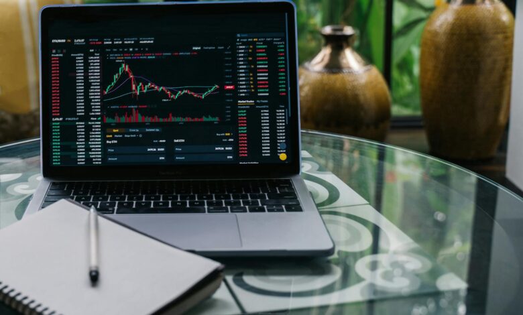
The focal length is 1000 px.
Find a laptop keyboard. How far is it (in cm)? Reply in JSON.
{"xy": [180, 195], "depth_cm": 114.0}
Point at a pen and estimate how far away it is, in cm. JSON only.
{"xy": [93, 246], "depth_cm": 95.5}
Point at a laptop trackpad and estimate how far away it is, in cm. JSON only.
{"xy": [189, 230], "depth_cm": 104.3}
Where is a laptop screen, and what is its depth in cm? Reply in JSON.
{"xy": [168, 90], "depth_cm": 120.5}
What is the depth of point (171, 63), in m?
1.205
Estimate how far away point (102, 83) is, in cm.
120.4
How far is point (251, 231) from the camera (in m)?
1.039
